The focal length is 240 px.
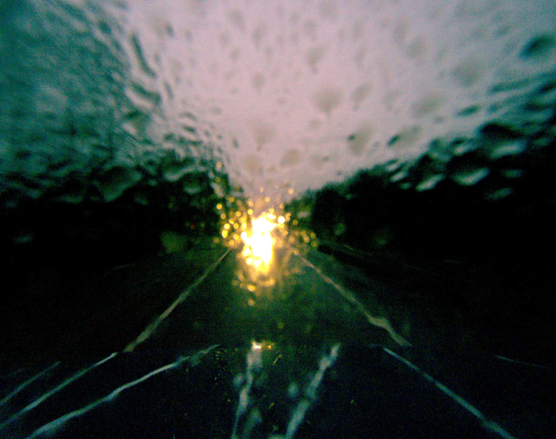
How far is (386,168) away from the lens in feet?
118

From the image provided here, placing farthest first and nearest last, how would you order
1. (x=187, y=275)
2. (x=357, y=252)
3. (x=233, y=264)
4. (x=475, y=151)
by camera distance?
(x=475, y=151) → (x=357, y=252) → (x=233, y=264) → (x=187, y=275)

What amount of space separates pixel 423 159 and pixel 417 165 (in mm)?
4109

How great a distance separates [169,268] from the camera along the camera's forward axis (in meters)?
9.33

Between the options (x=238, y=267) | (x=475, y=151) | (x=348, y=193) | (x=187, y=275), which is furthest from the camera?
(x=348, y=193)

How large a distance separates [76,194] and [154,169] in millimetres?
8055

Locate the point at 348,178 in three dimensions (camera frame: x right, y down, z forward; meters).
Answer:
(12.27, -7.23, 44.21)

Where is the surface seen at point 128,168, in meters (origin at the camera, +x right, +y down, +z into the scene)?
(-14.51, -4.92, 22.02)

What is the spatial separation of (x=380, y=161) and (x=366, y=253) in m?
27.4

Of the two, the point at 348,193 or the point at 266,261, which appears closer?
the point at 266,261

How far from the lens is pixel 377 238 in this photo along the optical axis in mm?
22430

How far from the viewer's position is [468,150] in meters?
23.9

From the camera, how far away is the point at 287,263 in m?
9.44

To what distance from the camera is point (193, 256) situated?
41.1 feet

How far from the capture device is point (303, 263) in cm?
944

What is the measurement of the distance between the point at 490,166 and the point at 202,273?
20.9 meters

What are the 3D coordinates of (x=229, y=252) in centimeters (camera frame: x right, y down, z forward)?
(-270, 183, 1276)

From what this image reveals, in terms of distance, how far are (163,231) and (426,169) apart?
25.7 m

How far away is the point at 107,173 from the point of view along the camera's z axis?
17260mm

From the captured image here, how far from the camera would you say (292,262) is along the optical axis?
9.72m

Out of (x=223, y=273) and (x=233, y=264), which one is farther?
(x=233, y=264)

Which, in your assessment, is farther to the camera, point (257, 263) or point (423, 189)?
point (423, 189)

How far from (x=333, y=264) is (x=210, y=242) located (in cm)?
1414
